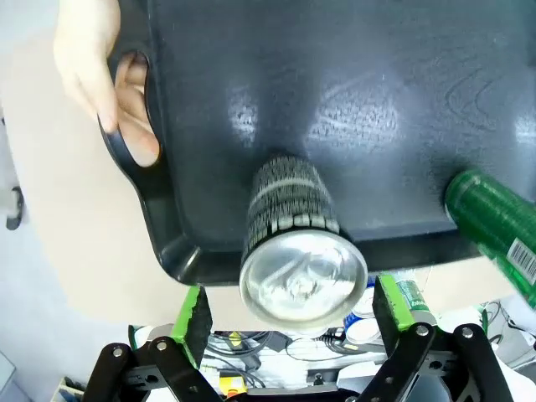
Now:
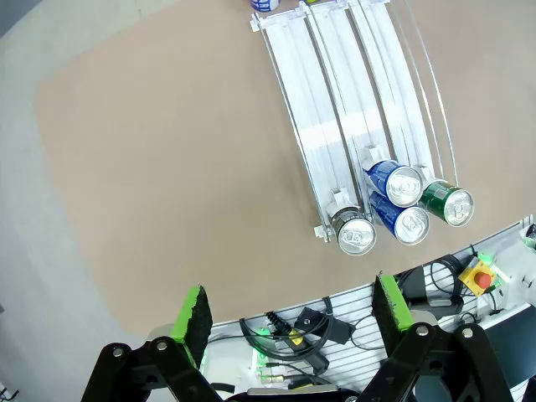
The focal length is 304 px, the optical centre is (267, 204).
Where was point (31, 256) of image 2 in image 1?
out of view
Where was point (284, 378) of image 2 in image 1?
[217, 369]
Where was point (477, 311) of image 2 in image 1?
hidden
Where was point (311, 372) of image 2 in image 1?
[242, 369]
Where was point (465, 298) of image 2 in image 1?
hidden
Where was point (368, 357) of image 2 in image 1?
[296, 365]
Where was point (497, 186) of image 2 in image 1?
[467, 275]
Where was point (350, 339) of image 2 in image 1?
[285, 349]
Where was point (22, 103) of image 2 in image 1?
out of view
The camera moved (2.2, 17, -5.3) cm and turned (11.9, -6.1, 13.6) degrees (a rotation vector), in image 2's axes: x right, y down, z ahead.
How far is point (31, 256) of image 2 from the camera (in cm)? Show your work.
In image 1: out of view, so can't triangulate
Depth by eye ~ 96.4 cm
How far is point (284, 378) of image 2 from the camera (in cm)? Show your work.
In image 1: (217, 369)
Lens distortion: too large to triangulate
Depth by eye ~ 70.3 cm
